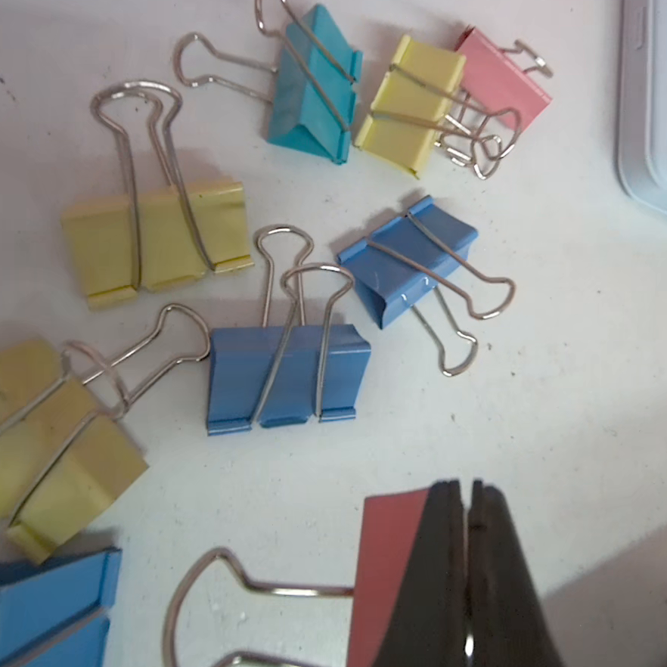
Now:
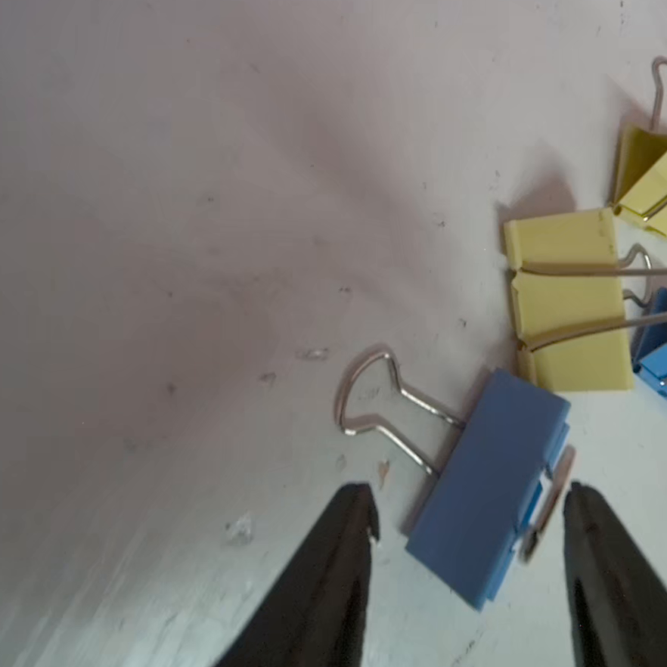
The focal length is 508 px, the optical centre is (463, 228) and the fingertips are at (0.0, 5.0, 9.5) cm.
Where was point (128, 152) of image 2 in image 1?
out of view
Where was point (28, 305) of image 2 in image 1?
out of view
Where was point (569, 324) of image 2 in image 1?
[32, 476]
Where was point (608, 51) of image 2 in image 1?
[12, 142]
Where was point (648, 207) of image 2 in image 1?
[128, 276]
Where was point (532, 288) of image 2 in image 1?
out of view
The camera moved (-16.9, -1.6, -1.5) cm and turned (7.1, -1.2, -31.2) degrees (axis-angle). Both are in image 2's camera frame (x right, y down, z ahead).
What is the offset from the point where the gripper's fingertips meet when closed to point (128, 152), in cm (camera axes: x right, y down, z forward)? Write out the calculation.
In image 1: out of view, so can't triangulate
Depth by eye ≈ 10.5 cm
Right of the camera = (x - centre x) × depth / focal length = (128 - 463) × 10.5 / 508 = -6.9 cm
Down from the camera = (y - centre y) × depth / focal length = (152 - 228) × 10.5 / 508 = -1.6 cm
Offset = (right, down, depth) - fingertips = (-6.9, -1.6, 10.5) - (0.0, 5.0, 9.5) = (-6.9, -6.6, 1.0) cm
Would closing now pinch that exact spot? no
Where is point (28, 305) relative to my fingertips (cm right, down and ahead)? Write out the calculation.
In image 1: out of view, so can't triangulate
Depth by eye ≈ 9.5 cm
Right of the camera = (x - centre x) × depth / focal length = (28 - 463) × 9.5 / 508 = -8.1 cm
Down from the camera = (y - centre y) × depth / focal length = (305 - 228) × 9.5 / 508 = 1.4 cm
Offset = (right, down, depth) - fingertips = (-8.1, 1.4, 9.5) - (0.0, 5.0, 9.5) = (-8.1, -3.6, 0.0) cm
Would closing now pinch that exact spot? no
